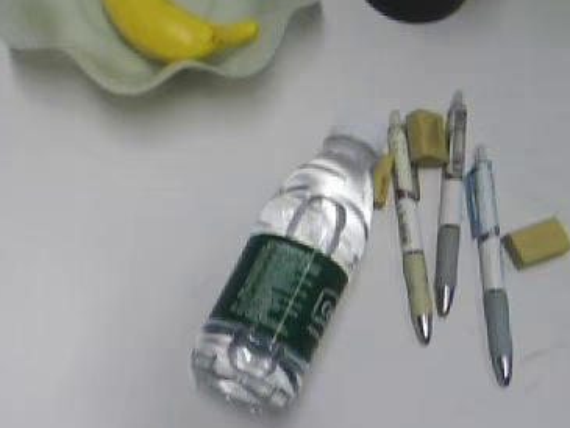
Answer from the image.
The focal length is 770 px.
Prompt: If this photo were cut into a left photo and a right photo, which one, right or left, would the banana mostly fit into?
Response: left

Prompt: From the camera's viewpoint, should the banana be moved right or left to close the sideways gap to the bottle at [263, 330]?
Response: right

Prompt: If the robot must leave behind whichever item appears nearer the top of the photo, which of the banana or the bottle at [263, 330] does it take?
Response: the bottle

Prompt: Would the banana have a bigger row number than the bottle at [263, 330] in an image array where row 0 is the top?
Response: no

